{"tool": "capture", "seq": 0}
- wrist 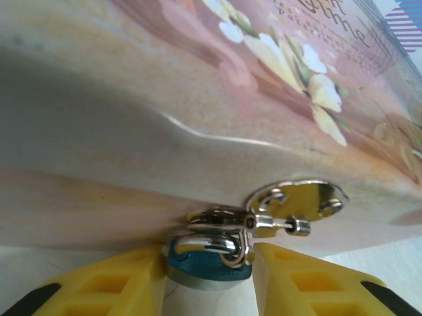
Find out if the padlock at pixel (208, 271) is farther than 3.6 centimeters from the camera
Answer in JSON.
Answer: {"answer": true}
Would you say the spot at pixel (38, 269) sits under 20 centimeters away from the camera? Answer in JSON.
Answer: {"answer": true}
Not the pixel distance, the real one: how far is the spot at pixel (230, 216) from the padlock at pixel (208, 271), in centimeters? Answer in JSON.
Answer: {"answer_cm": 2.0}
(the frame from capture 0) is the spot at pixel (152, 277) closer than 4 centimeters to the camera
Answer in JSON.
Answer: {"answer": false}
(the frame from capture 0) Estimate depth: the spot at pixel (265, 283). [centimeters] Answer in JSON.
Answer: {"answer_cm": 7.6}
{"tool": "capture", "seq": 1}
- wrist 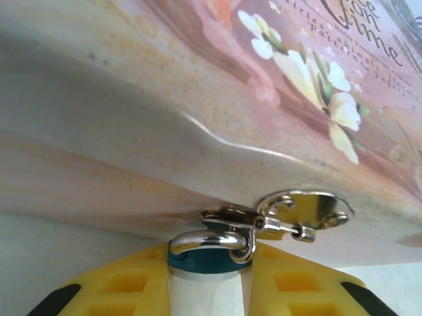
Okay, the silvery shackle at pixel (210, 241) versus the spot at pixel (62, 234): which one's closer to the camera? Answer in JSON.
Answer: {"answer": "silvery shackle at pixel (210, 241)"}
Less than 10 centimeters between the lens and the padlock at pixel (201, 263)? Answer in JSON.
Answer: {"answer": true}
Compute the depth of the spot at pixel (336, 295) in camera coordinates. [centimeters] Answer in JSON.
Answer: {"answer_cm": 5.8}
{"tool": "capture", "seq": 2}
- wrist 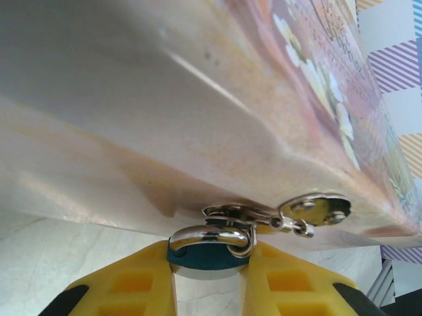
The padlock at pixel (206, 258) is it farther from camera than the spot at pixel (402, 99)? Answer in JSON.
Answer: {"answer": false}
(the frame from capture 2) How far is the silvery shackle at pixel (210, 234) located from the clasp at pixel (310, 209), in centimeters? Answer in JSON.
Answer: {"answer_cm": 2.8}
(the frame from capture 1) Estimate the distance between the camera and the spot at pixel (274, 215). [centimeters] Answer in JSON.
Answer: {"answer_cm": 6.9}
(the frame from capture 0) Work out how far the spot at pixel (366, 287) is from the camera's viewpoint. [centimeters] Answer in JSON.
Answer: {"answer_cm": 6.1}
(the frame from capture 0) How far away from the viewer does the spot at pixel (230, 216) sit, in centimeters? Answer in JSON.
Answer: {"answer_cm": 7.2}
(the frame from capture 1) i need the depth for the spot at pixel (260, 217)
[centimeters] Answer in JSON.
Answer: {"answer_cm": 7.1}
